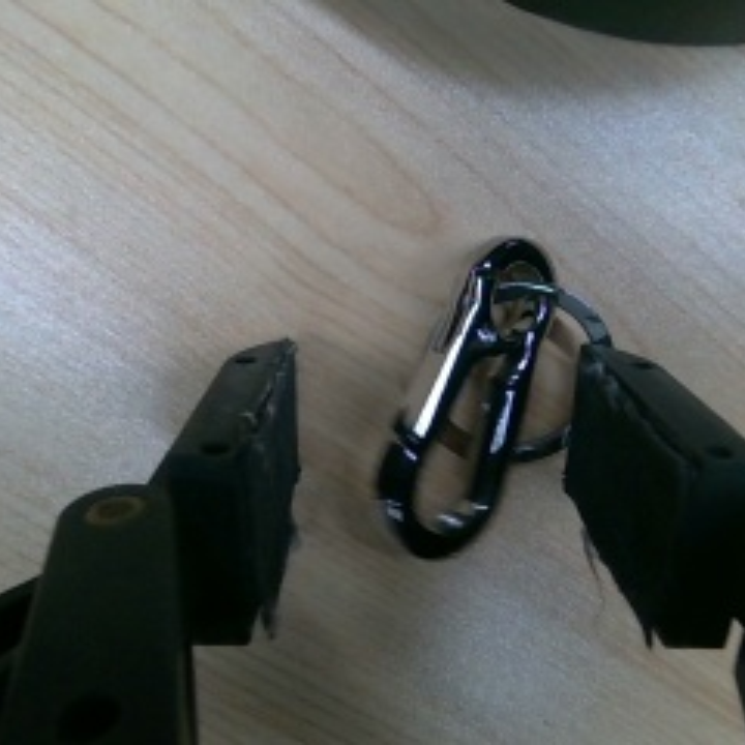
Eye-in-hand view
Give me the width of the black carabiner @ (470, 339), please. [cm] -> about 1.7 centimetres
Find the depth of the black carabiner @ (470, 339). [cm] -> about 10.3 centimetres
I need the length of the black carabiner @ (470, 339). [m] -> about 0.052 metres
